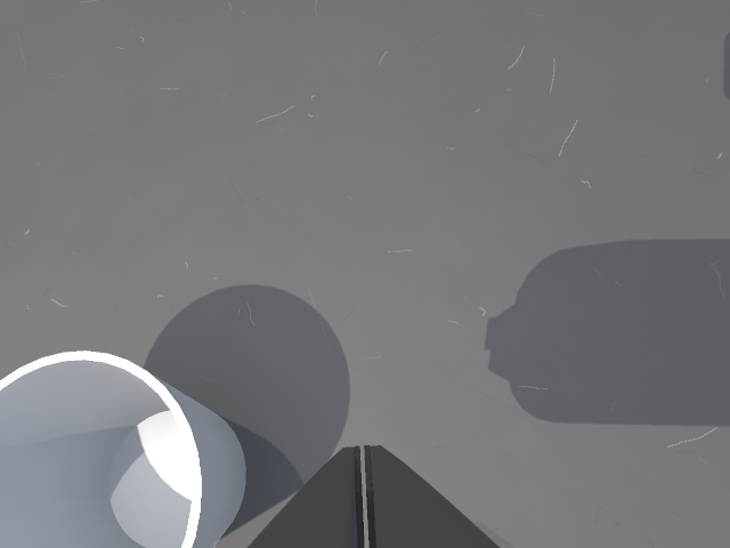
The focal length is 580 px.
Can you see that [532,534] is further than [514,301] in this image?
No

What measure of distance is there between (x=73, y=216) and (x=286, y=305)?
0.125m

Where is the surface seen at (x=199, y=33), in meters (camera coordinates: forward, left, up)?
(0.313, 0.090, 0.130)

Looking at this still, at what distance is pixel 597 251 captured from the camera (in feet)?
0.824

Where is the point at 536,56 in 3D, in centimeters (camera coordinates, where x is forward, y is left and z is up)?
(27.9, -8.3, 10.5)

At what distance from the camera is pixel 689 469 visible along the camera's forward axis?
0.224m

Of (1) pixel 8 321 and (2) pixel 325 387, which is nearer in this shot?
(2) pixel 325 387

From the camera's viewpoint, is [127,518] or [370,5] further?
[370,5]

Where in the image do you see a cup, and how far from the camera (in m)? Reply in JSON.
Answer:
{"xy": [112, 459], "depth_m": 0.254}

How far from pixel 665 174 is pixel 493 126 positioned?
0.079 metres

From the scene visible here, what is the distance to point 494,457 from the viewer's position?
0.236 meters

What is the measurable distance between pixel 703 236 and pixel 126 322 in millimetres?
263

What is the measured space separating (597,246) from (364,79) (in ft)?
0.454

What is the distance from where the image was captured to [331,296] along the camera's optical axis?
10.38 inches

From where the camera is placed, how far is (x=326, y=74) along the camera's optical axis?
29.4cm

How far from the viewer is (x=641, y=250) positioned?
0.815 feet

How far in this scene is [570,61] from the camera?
0.276 m

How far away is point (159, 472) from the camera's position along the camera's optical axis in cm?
25.0
